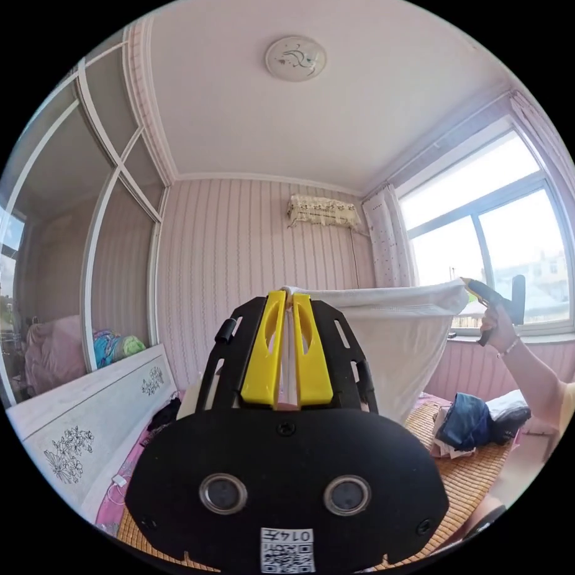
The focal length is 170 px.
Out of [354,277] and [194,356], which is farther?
[354,277]

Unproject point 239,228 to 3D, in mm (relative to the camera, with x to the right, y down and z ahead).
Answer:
(-512, -621, 1757)

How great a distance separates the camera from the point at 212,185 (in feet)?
5.694

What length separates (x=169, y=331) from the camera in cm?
147.4

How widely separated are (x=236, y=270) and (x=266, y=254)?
1.137 feet

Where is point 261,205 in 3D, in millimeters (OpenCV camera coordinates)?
(-302, -921, 1843)

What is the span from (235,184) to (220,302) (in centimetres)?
135.7

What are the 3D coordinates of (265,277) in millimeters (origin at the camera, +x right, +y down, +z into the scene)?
(-225, -104, 1764)

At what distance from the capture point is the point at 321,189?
206.9cm

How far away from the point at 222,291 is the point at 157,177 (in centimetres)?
153.6

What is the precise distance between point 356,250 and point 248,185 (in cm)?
155.0

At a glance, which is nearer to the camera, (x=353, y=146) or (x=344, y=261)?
(x=353, y=146)

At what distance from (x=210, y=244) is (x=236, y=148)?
3.365 ft

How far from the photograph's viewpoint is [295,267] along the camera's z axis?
1853mm

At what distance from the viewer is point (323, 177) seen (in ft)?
6.302

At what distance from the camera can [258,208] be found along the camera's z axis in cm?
183.3

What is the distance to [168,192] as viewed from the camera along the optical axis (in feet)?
5.255

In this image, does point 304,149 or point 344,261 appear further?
point 344,261

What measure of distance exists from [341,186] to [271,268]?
151.7 centimetres

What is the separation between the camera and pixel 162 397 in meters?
1.114

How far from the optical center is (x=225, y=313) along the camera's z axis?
1630 mm
